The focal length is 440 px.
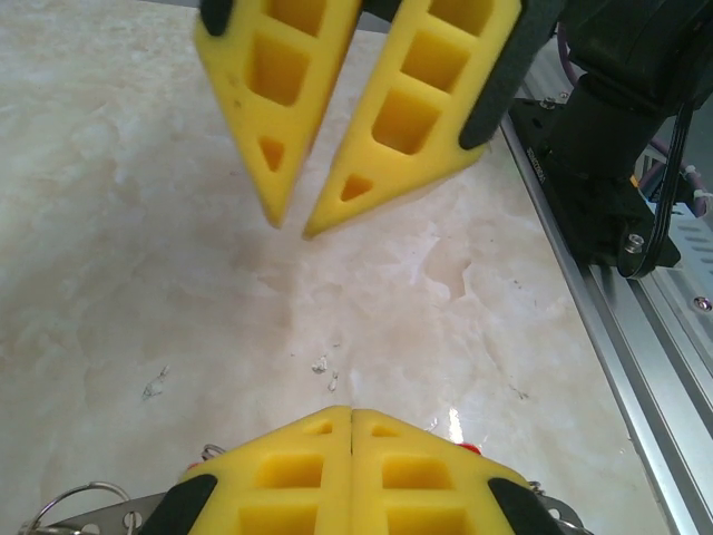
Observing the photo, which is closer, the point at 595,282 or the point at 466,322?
the point at 466,322

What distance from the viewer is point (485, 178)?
0.32 metres

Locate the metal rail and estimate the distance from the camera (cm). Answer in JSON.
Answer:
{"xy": [657, 334], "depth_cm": 24.4}

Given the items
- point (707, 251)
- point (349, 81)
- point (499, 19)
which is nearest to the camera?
point (499, 19)

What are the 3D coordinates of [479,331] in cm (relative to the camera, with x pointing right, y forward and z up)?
(6.8, 23.0, -3.2)

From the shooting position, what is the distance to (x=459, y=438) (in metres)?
0.19

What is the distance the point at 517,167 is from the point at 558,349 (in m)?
0.17

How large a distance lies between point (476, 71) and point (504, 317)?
18.1cm

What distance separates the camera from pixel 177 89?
354 millimetres

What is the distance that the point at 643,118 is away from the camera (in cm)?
27.4

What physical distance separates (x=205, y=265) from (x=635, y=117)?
278mm

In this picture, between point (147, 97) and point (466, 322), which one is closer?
point (466, 322)

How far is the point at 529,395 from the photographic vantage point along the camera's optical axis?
0.21m

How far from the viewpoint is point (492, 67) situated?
8.0cm

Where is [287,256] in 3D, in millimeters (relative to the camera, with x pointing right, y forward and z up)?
(-34, 247, 8)

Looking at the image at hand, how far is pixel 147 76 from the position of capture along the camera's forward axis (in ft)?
1.19

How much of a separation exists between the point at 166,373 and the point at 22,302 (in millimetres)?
82

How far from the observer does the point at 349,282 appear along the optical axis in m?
0.24
